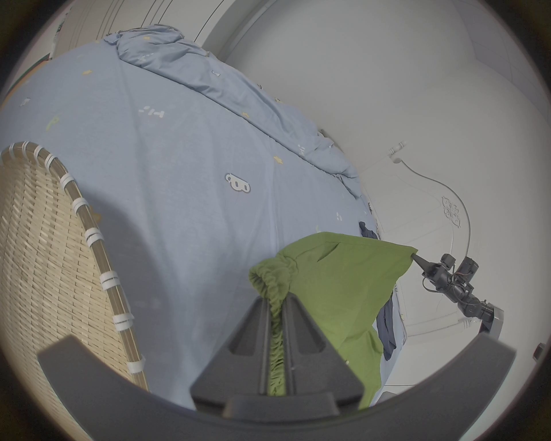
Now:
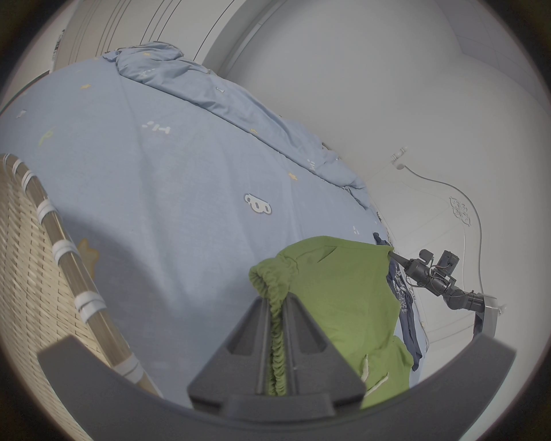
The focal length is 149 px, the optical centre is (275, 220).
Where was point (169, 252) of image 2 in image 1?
[156, 217]
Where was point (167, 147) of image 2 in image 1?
[160, 130]
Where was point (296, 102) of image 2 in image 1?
[298, 87]
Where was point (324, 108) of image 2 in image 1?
[326, 95]
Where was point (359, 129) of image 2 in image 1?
[360, 120]
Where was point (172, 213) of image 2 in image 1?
[160, 187]
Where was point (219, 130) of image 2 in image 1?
[210, 114]
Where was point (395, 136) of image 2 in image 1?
[395, 130]
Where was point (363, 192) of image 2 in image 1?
[355, 182]
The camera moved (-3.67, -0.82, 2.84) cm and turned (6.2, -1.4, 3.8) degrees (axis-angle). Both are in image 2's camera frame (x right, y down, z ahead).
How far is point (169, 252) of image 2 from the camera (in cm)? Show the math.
Same point in image 1: (156, 217)
Lens distortion: too large to triangulate
Depth ≈ 11.9 cm
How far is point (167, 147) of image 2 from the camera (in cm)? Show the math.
Same point in image 1: (160, 130)
Lens distortion: too large to triangulate
Depth ≈ 17.9 cm
